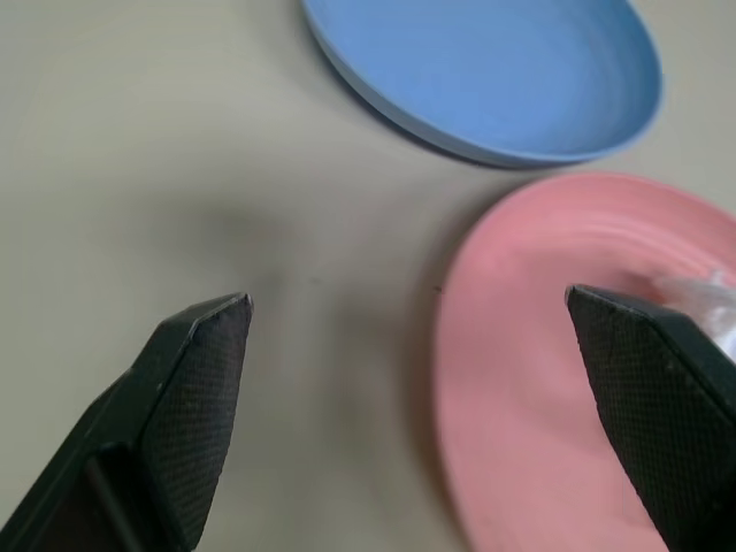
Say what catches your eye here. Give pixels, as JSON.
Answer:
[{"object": "pink plate", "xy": [541, 380]}]

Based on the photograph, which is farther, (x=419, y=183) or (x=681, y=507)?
(x=419, y=183)

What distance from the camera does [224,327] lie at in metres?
0.085

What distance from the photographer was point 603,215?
22.0cm

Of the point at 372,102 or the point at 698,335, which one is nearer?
the point at 698,335

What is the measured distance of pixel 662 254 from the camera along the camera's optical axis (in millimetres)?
225

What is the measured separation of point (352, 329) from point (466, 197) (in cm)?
9.1

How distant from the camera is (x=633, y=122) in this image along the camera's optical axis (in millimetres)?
246

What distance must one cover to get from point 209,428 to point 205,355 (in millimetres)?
12

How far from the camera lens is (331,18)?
0.751ft

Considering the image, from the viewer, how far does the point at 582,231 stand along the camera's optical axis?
0.218 metres

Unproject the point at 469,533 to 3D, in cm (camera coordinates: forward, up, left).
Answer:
(14.8, -8.5, -3.5)

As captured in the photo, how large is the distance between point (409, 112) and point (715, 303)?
0.503 feet

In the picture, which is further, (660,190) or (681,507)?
(660,190)

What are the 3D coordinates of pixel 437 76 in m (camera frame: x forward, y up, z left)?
(0.247, 0.109, -0.041)

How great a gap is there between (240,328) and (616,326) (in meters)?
0.073

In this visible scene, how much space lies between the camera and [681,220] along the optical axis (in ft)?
0.743

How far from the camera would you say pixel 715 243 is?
22.7 centimetres
